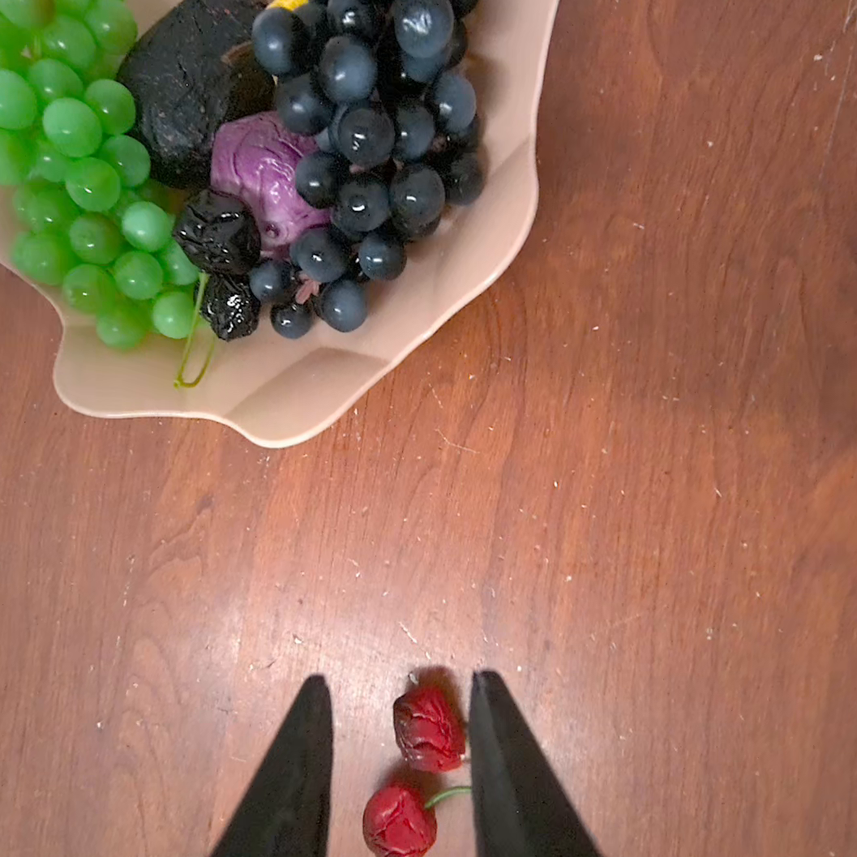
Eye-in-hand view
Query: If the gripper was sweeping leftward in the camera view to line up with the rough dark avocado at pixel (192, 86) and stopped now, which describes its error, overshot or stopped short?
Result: Stopped short.
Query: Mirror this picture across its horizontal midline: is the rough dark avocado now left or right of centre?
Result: Left.
